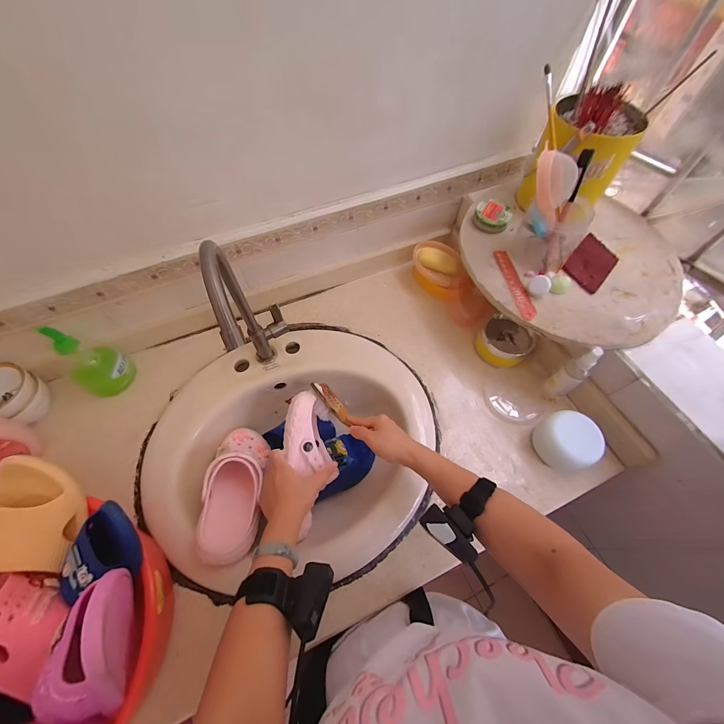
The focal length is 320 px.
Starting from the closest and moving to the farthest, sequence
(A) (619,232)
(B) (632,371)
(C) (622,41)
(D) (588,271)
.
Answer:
(B) (632,371)
(D) (588,271)
(A) (619,232)
(C) (622,41)

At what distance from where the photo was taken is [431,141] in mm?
598

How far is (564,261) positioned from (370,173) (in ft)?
1.267

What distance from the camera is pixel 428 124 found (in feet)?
1.877

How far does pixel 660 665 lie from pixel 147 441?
2.238 ft

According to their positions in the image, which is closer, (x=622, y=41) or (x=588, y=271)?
(x=588, y=271)

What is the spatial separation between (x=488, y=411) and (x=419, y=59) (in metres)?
0.585

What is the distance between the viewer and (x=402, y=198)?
65.1 centimetres

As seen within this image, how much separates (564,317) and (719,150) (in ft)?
1.256

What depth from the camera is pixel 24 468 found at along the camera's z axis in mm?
390

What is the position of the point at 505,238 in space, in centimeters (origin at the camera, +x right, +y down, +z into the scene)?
(27.1, -23.3, 60.9)

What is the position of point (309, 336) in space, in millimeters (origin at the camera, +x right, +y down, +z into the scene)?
(-108, -52, 661)

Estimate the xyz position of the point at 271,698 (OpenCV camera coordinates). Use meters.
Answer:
(-0.078, 0.292, 0.280)

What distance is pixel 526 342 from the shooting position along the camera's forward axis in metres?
0.636

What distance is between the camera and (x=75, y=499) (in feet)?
1.338

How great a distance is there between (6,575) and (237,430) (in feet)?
1.018

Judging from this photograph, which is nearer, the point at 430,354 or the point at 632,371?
the point at 632,371

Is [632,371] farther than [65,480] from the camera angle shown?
Yes

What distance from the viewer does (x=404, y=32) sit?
474 millimetres

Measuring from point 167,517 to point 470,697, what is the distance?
0.493 metres

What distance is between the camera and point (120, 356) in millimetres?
595

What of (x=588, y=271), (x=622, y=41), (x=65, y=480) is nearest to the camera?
(x=65, y=480)

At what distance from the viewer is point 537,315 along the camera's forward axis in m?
0.530
